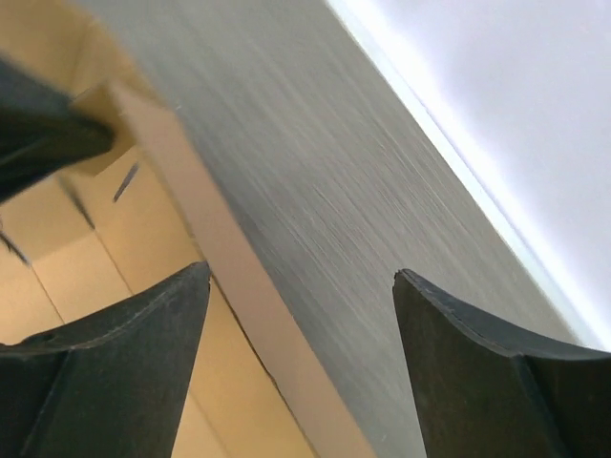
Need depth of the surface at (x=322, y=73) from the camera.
425 mm

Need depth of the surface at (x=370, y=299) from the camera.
395 mm

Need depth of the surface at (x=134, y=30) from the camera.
374 mm

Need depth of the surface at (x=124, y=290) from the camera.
331 mm

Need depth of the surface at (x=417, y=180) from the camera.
436 mm

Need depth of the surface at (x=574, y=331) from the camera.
463 mm

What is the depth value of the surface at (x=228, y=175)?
376 mm

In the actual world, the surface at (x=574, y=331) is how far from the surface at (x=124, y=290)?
520 mm

